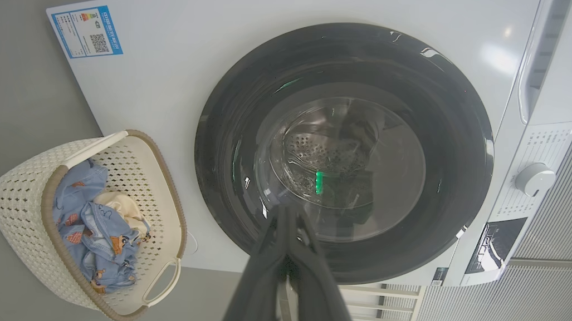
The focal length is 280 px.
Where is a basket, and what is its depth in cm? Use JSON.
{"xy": [125, 151], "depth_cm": 49.7}
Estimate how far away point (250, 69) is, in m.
0.379
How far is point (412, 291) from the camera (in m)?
1.681
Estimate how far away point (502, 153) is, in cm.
40.7
